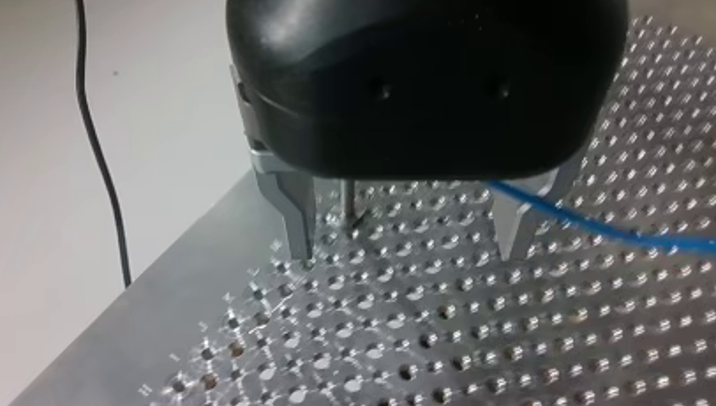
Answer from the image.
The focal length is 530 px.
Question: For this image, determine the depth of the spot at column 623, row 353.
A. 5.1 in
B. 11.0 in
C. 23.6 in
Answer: B

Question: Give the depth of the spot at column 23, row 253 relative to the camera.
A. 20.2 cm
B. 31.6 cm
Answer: B

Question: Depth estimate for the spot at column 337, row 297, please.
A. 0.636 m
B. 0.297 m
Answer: B

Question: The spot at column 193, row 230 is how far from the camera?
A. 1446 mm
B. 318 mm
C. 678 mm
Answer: B

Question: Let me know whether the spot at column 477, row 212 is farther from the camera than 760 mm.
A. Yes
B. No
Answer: B

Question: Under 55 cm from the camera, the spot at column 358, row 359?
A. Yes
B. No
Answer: A

